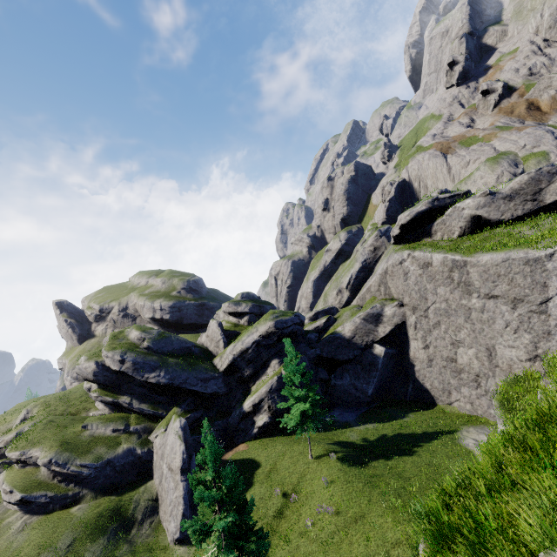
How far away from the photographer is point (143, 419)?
31891 mm

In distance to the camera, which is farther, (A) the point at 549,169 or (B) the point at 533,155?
(B) the point at 533,155

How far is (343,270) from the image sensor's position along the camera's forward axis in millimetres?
51438

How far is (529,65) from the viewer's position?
198 feet

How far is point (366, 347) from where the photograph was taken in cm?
3497

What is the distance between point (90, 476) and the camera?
26609 mm

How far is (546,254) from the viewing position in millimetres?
20141

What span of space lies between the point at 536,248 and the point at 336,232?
57.4 m

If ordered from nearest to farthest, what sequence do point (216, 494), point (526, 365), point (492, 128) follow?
point (216, 494)
point (526, 365)
point (492, 128)

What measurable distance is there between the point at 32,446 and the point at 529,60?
109 m

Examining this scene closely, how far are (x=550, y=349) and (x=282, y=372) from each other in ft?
75.2

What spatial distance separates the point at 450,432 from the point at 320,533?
1498 cm

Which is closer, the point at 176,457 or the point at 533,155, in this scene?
the point at 176,457

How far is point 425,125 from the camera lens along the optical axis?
242ft

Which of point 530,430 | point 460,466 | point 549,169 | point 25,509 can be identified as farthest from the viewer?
point 549,169

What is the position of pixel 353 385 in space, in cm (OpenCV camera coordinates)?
(944, 1347, 3491)

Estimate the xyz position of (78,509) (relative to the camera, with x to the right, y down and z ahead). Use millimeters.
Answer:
(-17806, 20600, 24828)

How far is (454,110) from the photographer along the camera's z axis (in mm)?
69250

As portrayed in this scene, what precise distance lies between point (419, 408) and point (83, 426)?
3739cm

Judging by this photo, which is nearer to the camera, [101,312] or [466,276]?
[466,276]

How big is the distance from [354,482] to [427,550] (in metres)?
15.4

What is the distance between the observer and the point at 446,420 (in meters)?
27.8

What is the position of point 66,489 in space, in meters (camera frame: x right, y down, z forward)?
(-19.81, 19.73, 26.03)
